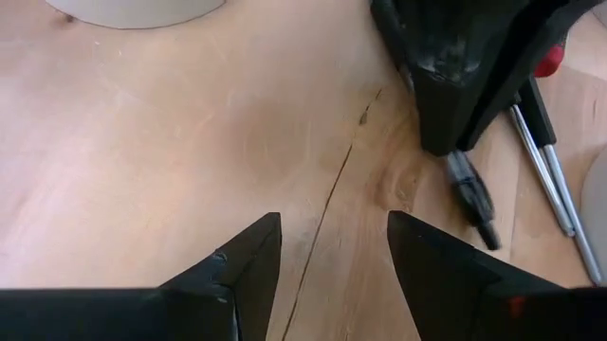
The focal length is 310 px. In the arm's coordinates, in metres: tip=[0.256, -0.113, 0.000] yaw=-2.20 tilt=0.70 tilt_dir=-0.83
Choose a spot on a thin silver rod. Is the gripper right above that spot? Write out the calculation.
Thin silver rod: pixel (565, 224)
Where the gripper would land: (327, 231)
Gap right in the image ~ 0.102 m
Gap up in the image ~ 0.004 m
Image right, in the arm's axes = (cos(yaw), sin(yaw)) = (cos(-2.20), sin(-2.20)) = (-0.589, -0.808)
Image up, in the arm's axes = (-sin(yaw), cos(yaw)) = (0.808, -0.589)
Move = gap right * image right + gap up * image up = 0.102 * (-0.589, -0.808) + 0.004 * (0.808, -0.589) = (-0.057, -0.085) m
Goal = tip + move = (0.256, -0.113) + (-0.057, -0.085) = (0.199, -0.198) m
Distance to move = sqrt((-0.057)**2 + (-0.085)**2) = 0.102 m
Lined up (within 0.02 m)? 0.102 >= 0.02, so no
